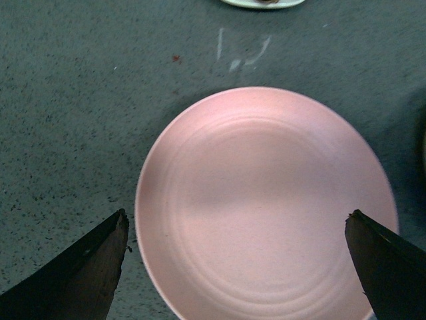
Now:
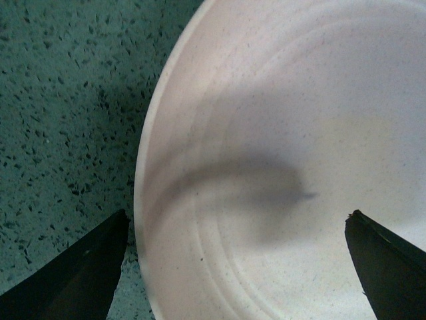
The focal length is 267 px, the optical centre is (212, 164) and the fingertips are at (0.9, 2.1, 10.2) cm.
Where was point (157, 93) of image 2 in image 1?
[151, 149]
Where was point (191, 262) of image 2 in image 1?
[160, 236]
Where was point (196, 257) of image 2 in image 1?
[163, 233]
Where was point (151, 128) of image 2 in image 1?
[146, 167]
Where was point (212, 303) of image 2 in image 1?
[170, 260]
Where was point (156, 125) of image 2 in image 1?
[149, 165]
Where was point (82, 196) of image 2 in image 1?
[113, 203]
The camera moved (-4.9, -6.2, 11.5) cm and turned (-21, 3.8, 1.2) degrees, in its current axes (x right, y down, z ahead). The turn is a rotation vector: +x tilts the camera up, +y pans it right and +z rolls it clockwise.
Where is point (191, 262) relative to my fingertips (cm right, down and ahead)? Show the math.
Match in image 1: (160, 236)
Lens distortion: small
Without the rotation = (160, 236) rotated by (21, -3.8, -1.2) degrees = (144, 138)
Parallax in y = 138 − 262 = -124 px
Pixels from centre = 138 − 164 = -26 px
Depth = (focal length × move down − pixels from centre × move ahead) ÷ parallax = (267 × (-6.2) − (-26) × 11.5) ÷ (-124) = (-1655.4 − (-299)) ÷ (-124) = -1356.4 ÷ (-124) = 10.9 cm
Right of the camera = (x − centre x) × depth ÷ focal length = (191 − 212) × 10.9 ÷ 267 = -0.9 cm
Down from the camera = (y − centre y) × depth ÷ focal length = (262 − 164) × 10.9 ÷ 267 = 4.0 cm
Offset = (right, down, depth) − fingertips = (-0.9, 4.0, 10.9) − (0.9, 2.1, 10.2) = (-1.8, 1.9, 0.7) cm
Would the fingertips close on that exact spot? no
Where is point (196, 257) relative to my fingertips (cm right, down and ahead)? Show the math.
Match in image 1: (163, 233)
Lens distortion: small
Without the rotation = (163, 233) rotated by (21, -3.8, -1.2) degrees = (146, 135)
Parallax in y = 135 − 257 = -122 px
Pixels from centre = 135 − 164 = -29 px
Depth = (focal length × move down − pixels from centre × move ahead) ÷ parallax = (267 × (-6.2) − (-29) × 11.5) ÷ (-122) = (-1655.4 − (-333.5)) ÷ (-122) = -1321.9 ÷ (-122) = 10.8 cm
Right of the camera = (x − centre x) × depth ÷ focal length = (196 − 212) × 10.8 ÷ 267 = -0.6 cm
Down from the camera = (y − centre y) × depth ÷ focal length = (257 − 164) × 10.8 ÷ 267 = 3.8 cm
Offset = (right, down, depth) − fingertips = (-0.6, 3.8, 10.8) − (0.9, 2.1, 10.2) = (-1.5, 1.7, 0.6) cm
Would the fingertips close on that exact spot? no
